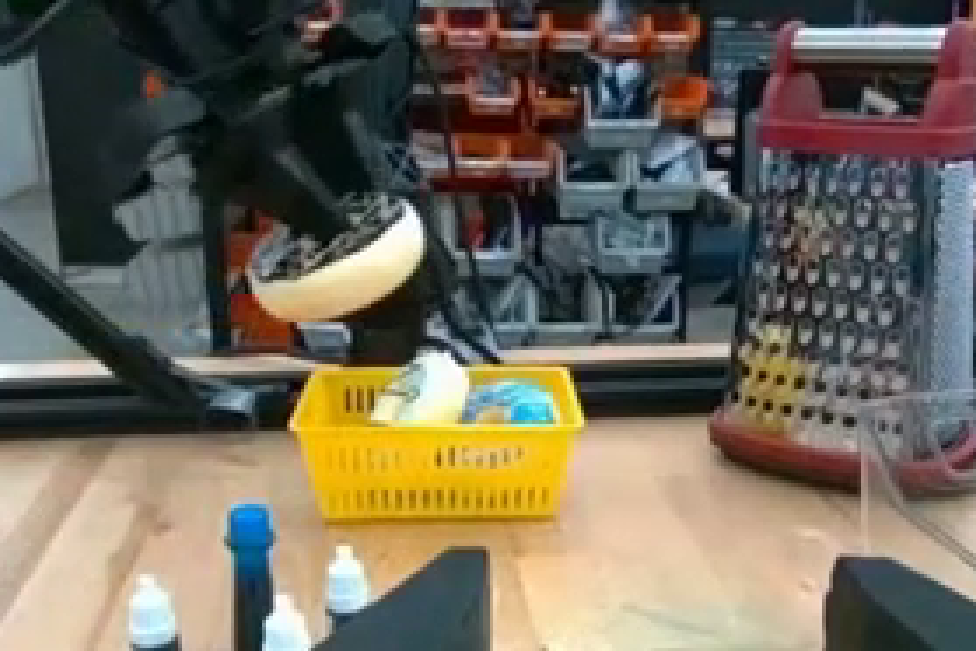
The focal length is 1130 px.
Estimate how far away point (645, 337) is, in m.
2.368
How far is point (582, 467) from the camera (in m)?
0.685
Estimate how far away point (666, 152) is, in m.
2.284
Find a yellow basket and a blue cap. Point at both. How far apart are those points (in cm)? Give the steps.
Yellow basket: at (393, 474), depth ≈ 59.4 cm
Blue cap: at (246, 519), depth ≈ 45.7 cm
Offset in the image plane ≈ 4.3 cm
Depth offset = 59.4 - 45.7 = 13.7 cm
Straight-line distance = √(offset in the image plane² + depth offset²) = √(4.3² + 13.7²) = 14.4 cm
